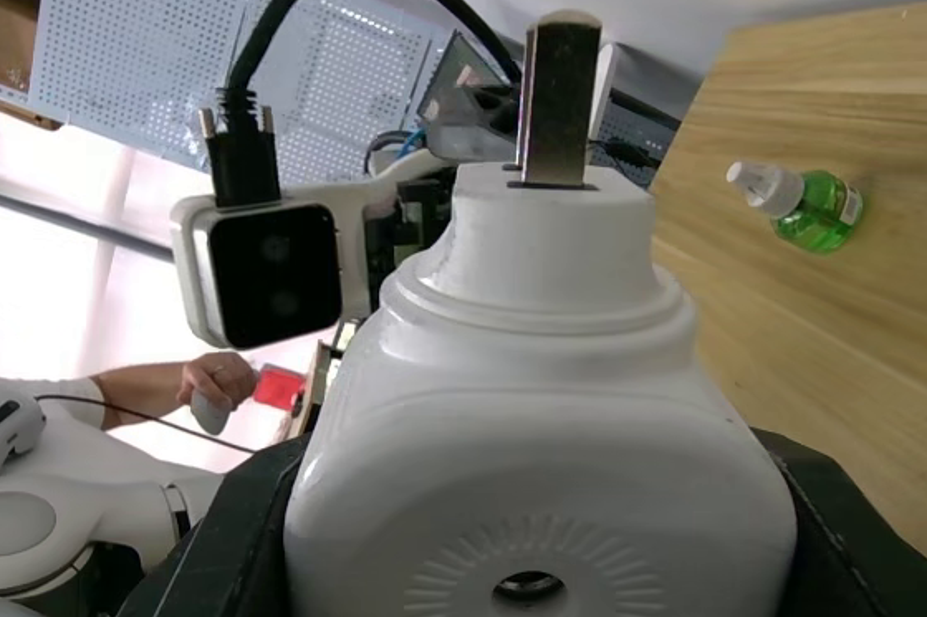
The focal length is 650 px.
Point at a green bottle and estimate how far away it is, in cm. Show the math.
Location: (811, 209)
Endpoints: (730, 168), (853, 229)
Span in the image = √((853 − 730)² + (229 − 168)²) = 137 px
Actual span ≈ 8.3 cm
Distance from the camera = focal length × actual span ÷ span in the image = 650 × 8.3 ÷ 137 = 39.4 cm
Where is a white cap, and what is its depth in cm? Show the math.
Location: (772, 189)
Endpoints: (727, 172), (799, 201)
Span in the image = √((799 − 727)² + (201 − 172)²) = 78 px
Actual span ≈ 4.7 cm
Distance from the camera = focal length × actual span ÷ span in the image = 650 × 4.7 ÷ 78 = 39.2 cm
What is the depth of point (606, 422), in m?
0.06
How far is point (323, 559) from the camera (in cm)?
6.7
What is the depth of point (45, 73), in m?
1.32
